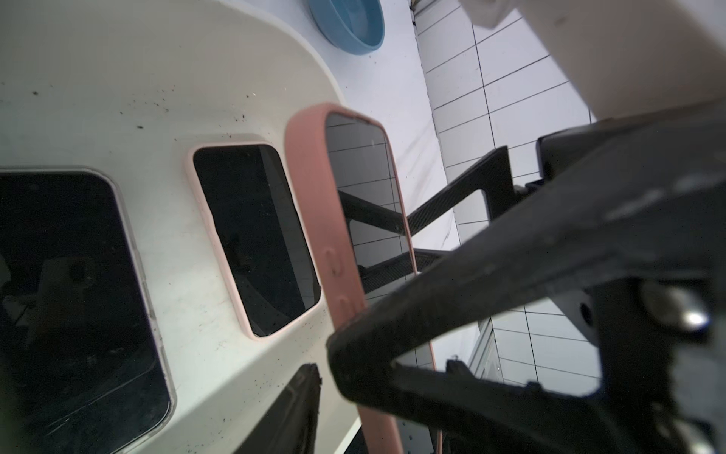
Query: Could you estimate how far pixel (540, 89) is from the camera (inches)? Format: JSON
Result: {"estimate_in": 18.8}
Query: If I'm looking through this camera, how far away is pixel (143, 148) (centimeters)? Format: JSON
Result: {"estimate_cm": 16.6}
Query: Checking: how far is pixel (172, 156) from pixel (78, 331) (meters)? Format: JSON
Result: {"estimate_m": 0.109}
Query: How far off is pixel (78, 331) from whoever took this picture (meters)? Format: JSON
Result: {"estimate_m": 0.134}
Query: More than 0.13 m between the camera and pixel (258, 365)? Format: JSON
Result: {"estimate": true}
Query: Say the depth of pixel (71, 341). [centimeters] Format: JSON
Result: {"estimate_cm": 13.2}
